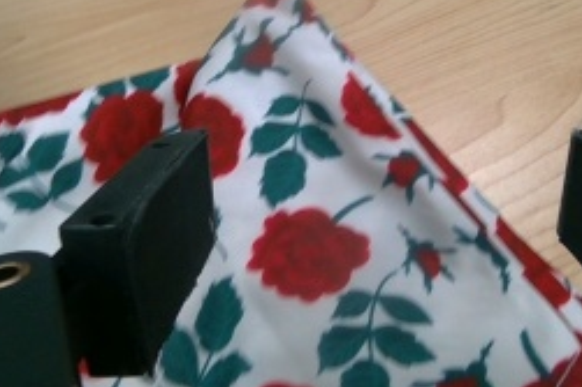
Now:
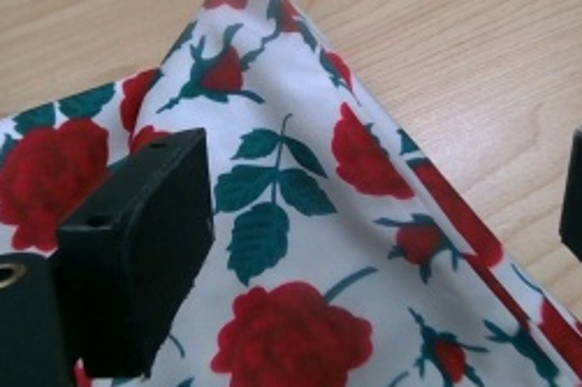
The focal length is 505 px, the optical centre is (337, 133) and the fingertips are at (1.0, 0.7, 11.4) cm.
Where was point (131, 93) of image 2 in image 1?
[182, 74]
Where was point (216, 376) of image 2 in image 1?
[251, 273]
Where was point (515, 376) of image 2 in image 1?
[476, 268]
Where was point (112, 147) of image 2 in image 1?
[166, 116]
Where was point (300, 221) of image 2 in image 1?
[315, 163]
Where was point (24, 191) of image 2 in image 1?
[103, 140]
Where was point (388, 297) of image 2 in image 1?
[381, 217]
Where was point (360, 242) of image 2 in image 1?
[361, 177]
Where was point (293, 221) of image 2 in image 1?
[309, 163]
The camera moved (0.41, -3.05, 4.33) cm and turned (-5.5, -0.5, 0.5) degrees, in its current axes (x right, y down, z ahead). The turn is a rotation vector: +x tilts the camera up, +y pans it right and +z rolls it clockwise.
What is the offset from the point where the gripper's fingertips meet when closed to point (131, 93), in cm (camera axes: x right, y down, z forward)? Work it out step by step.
In image 1: (182, 74)
Lens distortion: small
Without the rotation = (182, 74) rotated by (5.5, 0.5, -0.5) degrees = (184, 26)
Shift in y = 26 - 93 = -67 px
Pixels from centre = 26 - 133 = -107 px
Depth = (focal length * move down - pixels from centre * move ahead) / shift = (505 * (-3.05) - (-107) * 4.33) / (-67) = (-1540.25 - (-463.31)) / (-67) = -1076.94 / (-67) = 16.1 cm
Right of the camera = (x - centre x) * depth / focal length = (131 - 337) * 16.1 / 505 = -6.6 cm
Down from the camera = (y - centre y) * depth / focal length = (93 - 133) * 16.1 / 505 = -1.3 cm
From the fingertips = (right, down, depth) - fingertips = (-6.6, -1.3, 16.1) - (1.0, 0.7, 11.4) = (-7.6, -2.0, 4.7) cm
Between the fingers? no
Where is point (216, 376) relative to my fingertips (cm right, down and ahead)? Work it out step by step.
In image 1: (251, 273)
Lens distortion: small
Without the rotation = (251, 273) rotated by (5.5, 0.5, -0.5) degrees = (258, 223)
Shift in y = 223 - 376 = -153 px
Pixels from centre = 223 - 133 = 90 px
Depth = (focal length * move down - pixels from centre * move ahead) / shift = (505 * (-3.05) - 90 * 4.33) / (-153) = (-1540.25 - 389.7) / (-153) = -1929.95 / (-153) = 12.6 cm
Right of the camera = (x - centre x) * depth / focal length = (216 - 337) * 12.6 / 505 = -3.0 cm
Down from the camera = (y - centre y) * depth / focal length = (376 - 133) * 12.6 / 505 = 6.1 cm
From the fingertips = (right, down, depth) - fingertips = (-3.0, 6.1, 12.6) - (1.0, 0.7, 11.4) = (-4.0, 5.4, 1.2) cm
Between the fingers? no
